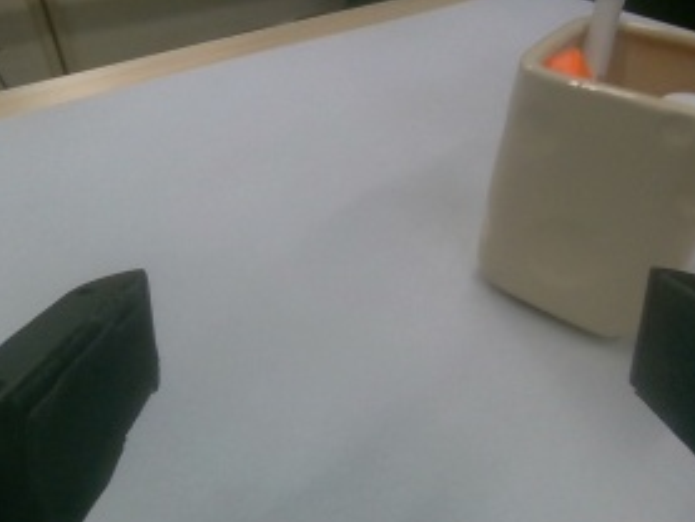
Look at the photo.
(1) Quick one: depth of the spot at pixel (289, 269) in centimeters? Digits only.
Solution: 27.0
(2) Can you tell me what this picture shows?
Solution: A glossy beige container holding a few items stands on a pale surface, seen between two dark gripper fingers.
(3) the spot at pixel (176, 330) further than 10 centimetres from cam
Solution: yes
(4) depth from camera for the cup located at (623, 169)
Give it in centimeters. Digits only.
Solution: 18.6
(5) Which of the spot at pixel (144, 490) and the spot at pixel (189, 33) is at the greater distance from the camera?
Solution: spot at pixel (189, 33)
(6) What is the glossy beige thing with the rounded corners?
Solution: A cup-like container
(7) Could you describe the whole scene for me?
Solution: Two dark gripper fingers reach in from the left and right edges over a mostly empty, pale tabletop with a light wood-coloured edge. On the right is a shiny beige container with something orange and a whitish stick inside it. The picture is a little blurry and dimly lit.
